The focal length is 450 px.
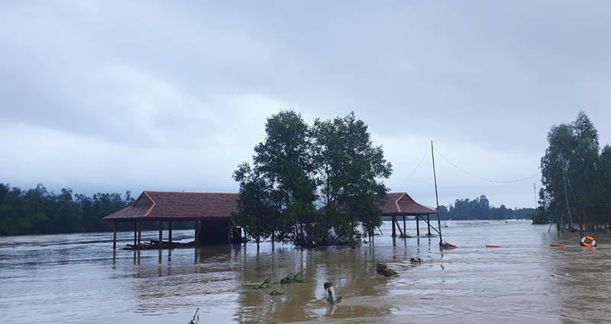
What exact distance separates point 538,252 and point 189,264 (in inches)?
703

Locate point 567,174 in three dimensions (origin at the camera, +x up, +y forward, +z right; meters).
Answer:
(-1.25, 43.66, 25.20)

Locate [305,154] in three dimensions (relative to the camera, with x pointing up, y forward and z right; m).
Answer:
(0.54, 32.16, -0.03)

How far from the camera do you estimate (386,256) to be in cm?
2475

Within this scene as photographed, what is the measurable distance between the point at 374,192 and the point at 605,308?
22.0 meters

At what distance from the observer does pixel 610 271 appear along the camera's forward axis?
50.8 ft

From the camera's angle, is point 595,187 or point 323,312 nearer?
point 323,312

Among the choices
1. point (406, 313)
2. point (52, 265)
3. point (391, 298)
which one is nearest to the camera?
point (406, 313)

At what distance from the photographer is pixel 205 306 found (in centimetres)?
1184

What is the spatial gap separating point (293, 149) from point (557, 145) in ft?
95.4

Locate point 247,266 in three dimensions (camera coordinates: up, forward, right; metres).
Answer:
(-4.96, 21.55, -2.77)

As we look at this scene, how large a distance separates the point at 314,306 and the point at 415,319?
9.01 ft

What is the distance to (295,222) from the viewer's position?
1186 inches

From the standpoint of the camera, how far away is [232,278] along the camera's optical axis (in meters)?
17.2

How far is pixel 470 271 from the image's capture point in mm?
16984

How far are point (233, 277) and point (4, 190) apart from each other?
7533cm

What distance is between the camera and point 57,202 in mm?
79750

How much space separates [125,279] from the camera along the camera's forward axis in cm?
1773

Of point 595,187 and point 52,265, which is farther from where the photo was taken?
point 595,187

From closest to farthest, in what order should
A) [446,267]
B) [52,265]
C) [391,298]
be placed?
1. [391,298]
2. [446,267]
3. [52,265]

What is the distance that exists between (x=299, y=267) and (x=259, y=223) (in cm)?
964

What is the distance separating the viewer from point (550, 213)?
1938 inches
